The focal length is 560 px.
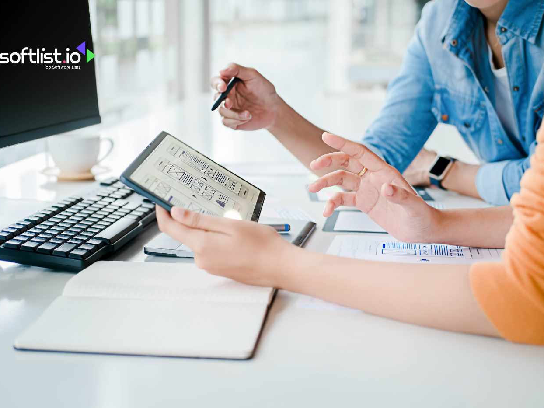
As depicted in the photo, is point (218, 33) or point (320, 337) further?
point (218, 33)

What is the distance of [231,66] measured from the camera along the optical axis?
106cm

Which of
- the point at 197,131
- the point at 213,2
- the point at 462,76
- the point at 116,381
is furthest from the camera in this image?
the point at 213,2

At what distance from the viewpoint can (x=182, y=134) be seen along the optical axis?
102 inches

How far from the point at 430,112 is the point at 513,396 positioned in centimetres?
96

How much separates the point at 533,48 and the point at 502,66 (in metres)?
0.12

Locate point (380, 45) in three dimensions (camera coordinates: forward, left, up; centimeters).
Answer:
(549, -105, 154)

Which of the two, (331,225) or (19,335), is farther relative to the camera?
(331,225)

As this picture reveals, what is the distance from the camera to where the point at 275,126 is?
117 centimetres

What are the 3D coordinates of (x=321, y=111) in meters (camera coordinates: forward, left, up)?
(4.34, -0.38, 0.71)

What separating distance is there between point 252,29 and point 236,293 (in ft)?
18.4

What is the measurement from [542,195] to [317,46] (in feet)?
18.0

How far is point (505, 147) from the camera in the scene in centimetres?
122

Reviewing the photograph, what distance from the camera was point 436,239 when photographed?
811 mm

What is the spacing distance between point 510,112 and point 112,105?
224 centimetres

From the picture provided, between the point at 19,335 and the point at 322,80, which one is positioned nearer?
the point at 19,335

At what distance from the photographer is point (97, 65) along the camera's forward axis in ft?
8.16

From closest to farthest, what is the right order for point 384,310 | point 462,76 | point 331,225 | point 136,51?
point 384,310, point 331,225, point 462,76, point 136,51

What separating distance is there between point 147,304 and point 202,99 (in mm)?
3711

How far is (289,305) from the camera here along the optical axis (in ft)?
2.05

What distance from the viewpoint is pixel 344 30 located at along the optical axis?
18.0 feet

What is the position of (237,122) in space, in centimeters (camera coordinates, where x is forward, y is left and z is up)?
(110, 7, 16)

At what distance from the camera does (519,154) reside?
1.22 m
